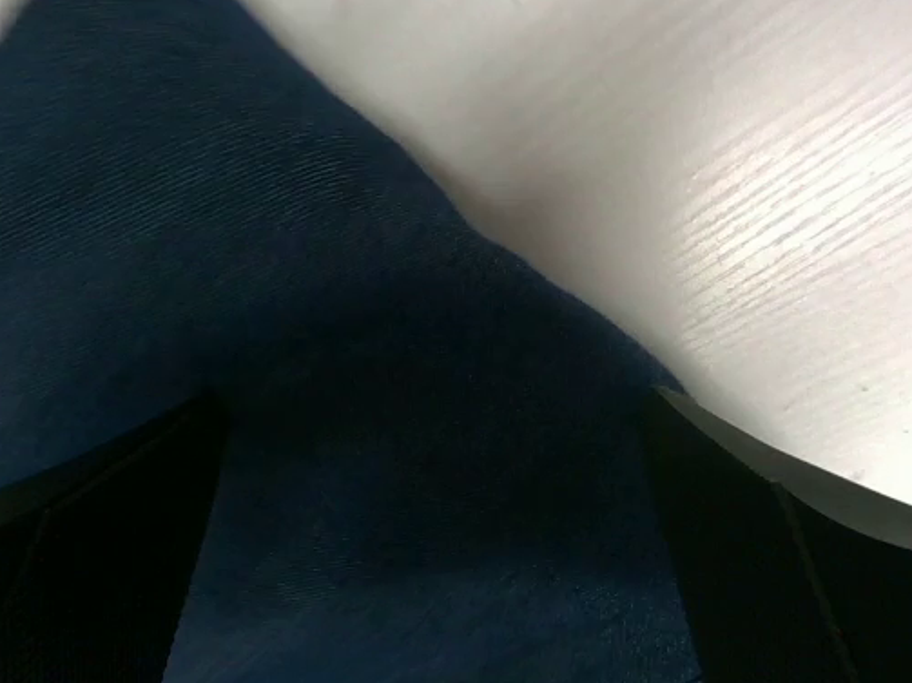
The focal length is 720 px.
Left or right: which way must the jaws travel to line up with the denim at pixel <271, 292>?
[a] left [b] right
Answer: a
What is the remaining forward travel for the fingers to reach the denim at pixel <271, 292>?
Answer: 2.0cm
